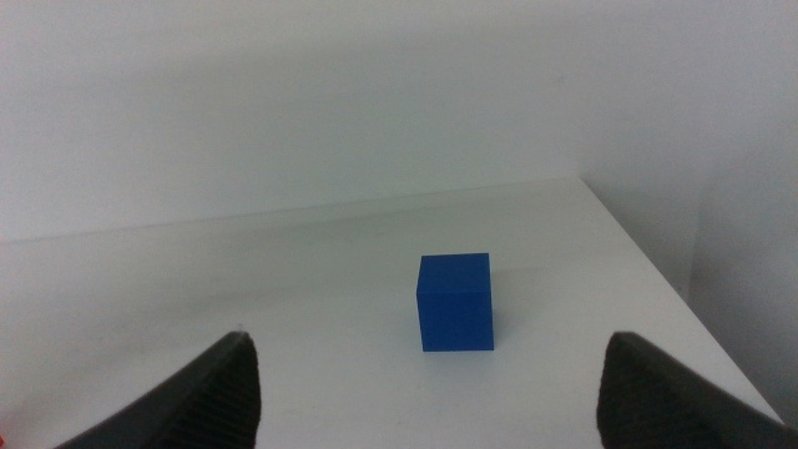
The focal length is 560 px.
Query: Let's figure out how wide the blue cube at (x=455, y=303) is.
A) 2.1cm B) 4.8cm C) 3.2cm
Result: B
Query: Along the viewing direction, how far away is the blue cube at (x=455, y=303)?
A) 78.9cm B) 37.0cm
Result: B
